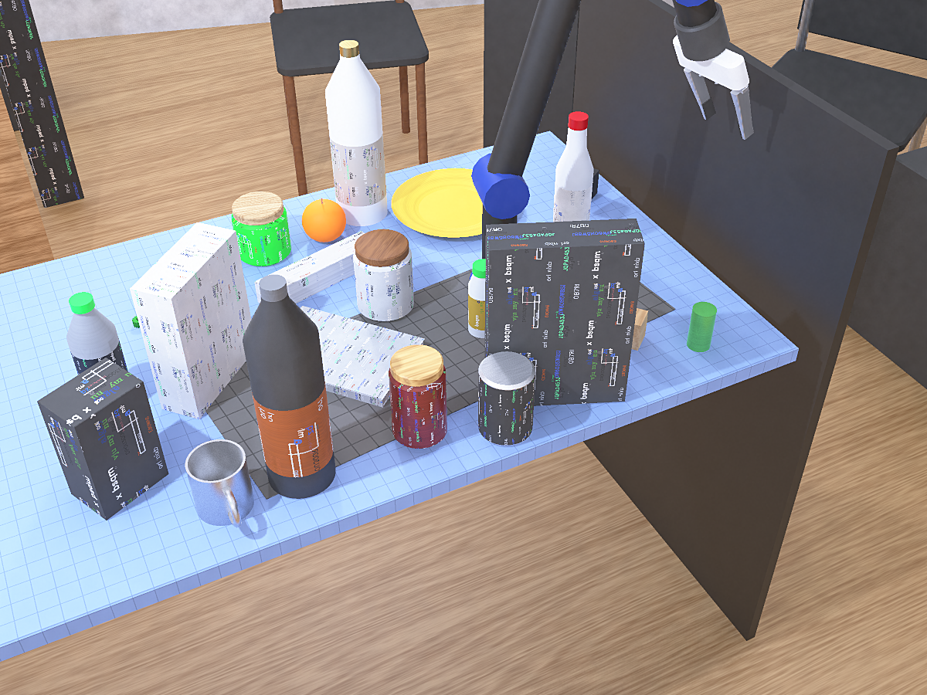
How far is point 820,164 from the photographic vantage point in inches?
58.69

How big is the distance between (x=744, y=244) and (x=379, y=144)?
2.020 ft

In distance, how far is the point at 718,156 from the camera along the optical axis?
1.699 meters

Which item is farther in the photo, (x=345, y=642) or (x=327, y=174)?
(x=327, y=174)

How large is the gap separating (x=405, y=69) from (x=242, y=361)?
7.058 feet

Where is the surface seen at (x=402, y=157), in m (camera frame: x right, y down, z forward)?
(-0.201, -0.628, 3.502)

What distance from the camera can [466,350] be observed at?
1.563 m

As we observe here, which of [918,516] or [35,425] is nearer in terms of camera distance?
[35,425]

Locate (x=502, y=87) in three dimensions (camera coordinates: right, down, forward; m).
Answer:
(0.100, -0.664, 2.701)

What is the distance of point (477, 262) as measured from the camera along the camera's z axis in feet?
5.018

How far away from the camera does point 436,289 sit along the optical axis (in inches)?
66.00

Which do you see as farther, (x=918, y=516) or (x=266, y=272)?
(x=918, y=516)

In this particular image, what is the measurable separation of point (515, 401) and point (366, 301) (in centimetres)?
34.5

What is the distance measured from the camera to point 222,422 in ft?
4.766

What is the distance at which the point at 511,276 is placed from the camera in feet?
4.338

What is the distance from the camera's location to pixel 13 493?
53.47 inches

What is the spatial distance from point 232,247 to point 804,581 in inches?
55.55
